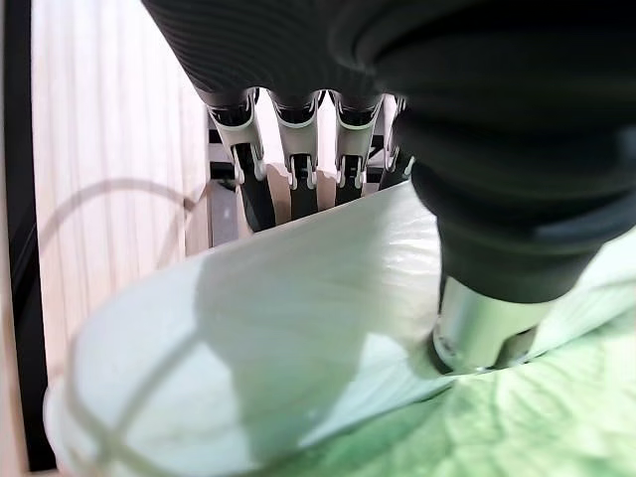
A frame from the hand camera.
The z-distance from the camera to the point at (114, 86) is 126 millimetres.
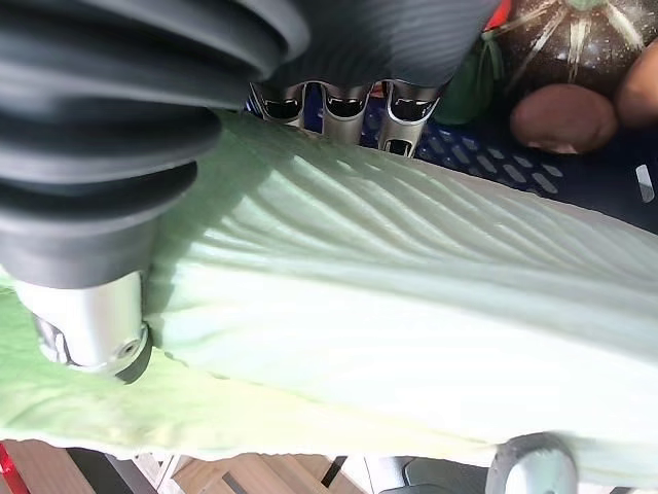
The z-distance from the camera to the point at (449, 352) is 86 millimetres.
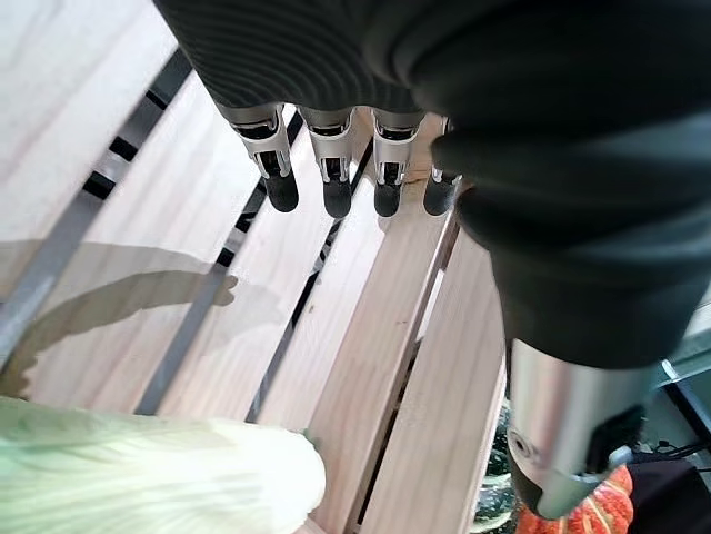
The z-distance from the camera to the point at (410, 217) is 333 millimetres.
